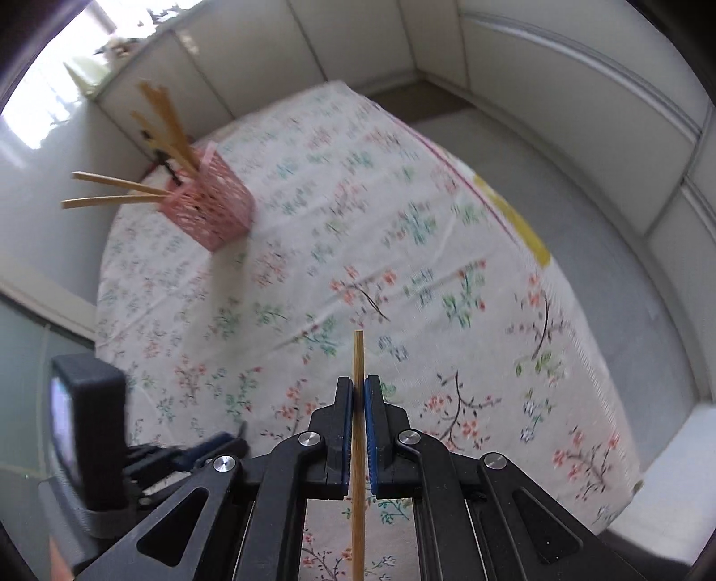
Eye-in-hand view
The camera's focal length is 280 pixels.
* **pink perforated holder position in the image:** (210, 209)
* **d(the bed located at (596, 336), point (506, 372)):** no bed visible
* **table pixel:** (514, 214)
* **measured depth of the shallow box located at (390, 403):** not found
